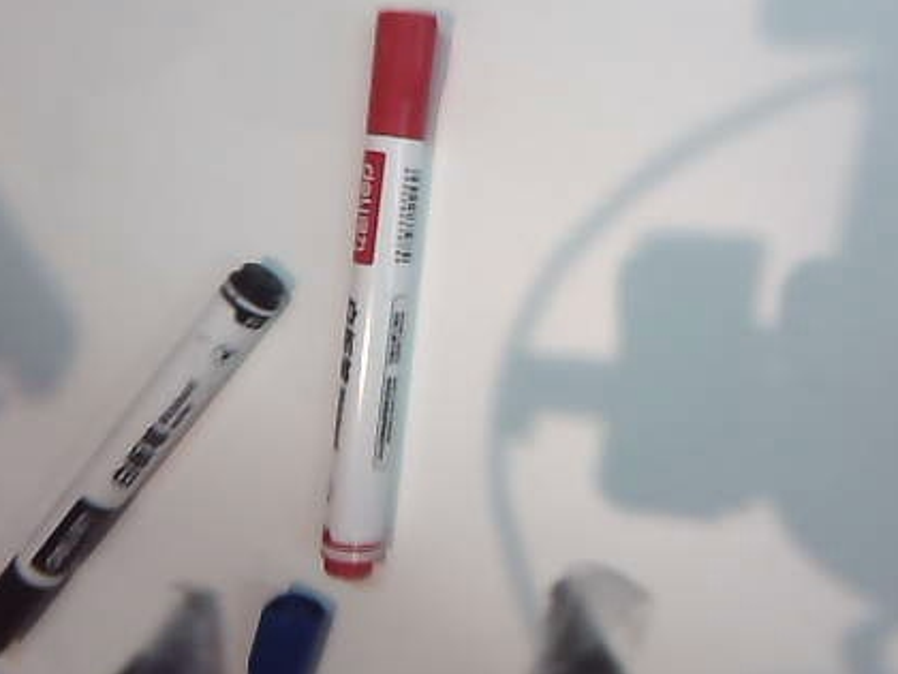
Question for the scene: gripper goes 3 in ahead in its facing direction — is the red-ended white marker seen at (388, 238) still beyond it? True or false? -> true
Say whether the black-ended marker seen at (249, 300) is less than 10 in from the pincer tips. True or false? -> true
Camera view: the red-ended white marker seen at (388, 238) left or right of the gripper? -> left
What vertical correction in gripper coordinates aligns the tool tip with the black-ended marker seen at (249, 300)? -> down: 2.8 in
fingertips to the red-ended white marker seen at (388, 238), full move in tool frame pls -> left: 0.7 in; down: 2.0 in; forward: 5.6 in
